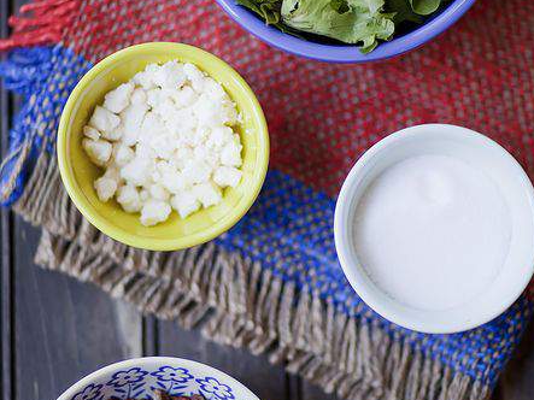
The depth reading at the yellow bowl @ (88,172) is 25 inches.
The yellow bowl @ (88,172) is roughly 4 inches across.
